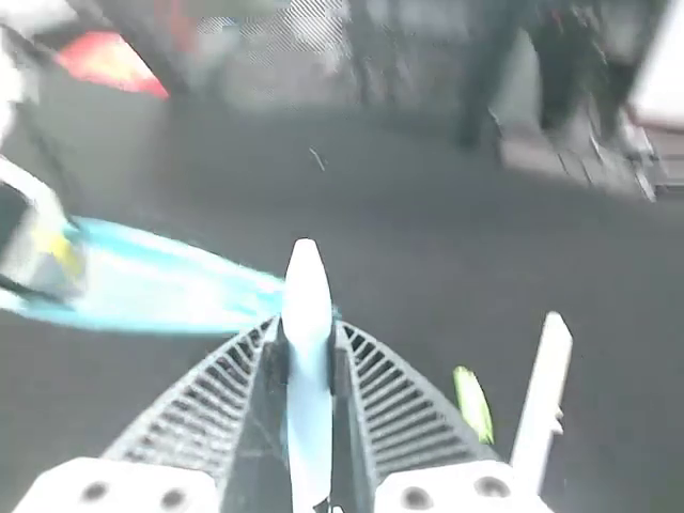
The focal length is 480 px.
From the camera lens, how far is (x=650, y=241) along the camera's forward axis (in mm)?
384

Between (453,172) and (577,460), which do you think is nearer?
(577,460)

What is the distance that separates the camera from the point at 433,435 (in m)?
0.085

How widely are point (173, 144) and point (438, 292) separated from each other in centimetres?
34.4

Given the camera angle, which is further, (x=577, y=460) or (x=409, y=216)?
(x=409, y=216)

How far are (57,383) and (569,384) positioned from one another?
1.231 ft

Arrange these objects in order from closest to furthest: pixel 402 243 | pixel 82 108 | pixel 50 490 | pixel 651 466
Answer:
pixel 50 490
pixel 651 466
pixel 402 243
pixel 82 108

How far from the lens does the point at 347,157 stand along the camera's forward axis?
49.1cm

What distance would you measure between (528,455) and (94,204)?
17.83 inches

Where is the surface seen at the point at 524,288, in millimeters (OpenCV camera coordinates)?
(144, 28, 374)

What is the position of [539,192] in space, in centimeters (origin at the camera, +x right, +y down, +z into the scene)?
(17.9, -5.2, 42.9)

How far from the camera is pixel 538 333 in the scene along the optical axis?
350 millimetres

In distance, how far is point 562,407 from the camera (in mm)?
318

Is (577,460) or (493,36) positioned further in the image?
(493,36)

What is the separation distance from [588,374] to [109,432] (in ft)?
1.099

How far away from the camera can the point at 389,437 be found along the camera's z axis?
0.281 ft

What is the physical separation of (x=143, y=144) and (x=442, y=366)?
413mm

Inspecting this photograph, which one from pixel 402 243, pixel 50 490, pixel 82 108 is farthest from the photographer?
pixel 82 108

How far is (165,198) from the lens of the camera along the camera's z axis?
1.613 feet

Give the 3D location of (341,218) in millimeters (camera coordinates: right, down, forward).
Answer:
(5, -30, 442)

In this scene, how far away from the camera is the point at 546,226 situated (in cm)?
40.6

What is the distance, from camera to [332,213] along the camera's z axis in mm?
447

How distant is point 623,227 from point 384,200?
19.8 cm
